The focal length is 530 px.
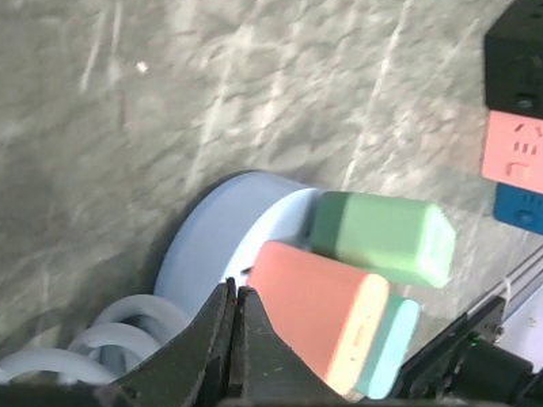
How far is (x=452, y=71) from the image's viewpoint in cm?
33.4

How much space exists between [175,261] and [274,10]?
0.341 ft

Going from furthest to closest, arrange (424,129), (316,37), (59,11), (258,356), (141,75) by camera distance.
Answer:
(424,129)
(316,37)
(141,75)
(59,11)
(258,356)

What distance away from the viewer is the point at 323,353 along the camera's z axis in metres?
0.17

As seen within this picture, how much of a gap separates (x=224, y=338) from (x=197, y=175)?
112 mm

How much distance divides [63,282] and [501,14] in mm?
327

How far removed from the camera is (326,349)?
170 mm

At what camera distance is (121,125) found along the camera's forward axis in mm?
175

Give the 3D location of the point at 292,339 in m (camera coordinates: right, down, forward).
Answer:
(0.007, 0.046, 0.176)

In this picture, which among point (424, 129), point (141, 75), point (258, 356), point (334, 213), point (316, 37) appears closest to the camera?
point (258, 356)

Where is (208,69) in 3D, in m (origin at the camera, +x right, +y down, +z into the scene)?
(-0.023, -0.048, 0.195)

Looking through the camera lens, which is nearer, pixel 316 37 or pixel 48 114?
pixel 48 114

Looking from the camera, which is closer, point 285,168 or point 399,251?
point 399,251

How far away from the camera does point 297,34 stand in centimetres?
22.4

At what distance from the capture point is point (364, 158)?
290 millimetres

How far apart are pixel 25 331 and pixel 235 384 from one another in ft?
0.39

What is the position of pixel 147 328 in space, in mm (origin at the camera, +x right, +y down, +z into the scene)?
(-44, 44, 185)

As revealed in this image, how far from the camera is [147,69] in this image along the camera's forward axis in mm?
176

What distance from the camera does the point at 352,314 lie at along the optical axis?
171 mm

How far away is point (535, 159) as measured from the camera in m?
0.38

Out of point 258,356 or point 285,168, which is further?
point 285,168

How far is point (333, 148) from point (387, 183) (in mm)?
66
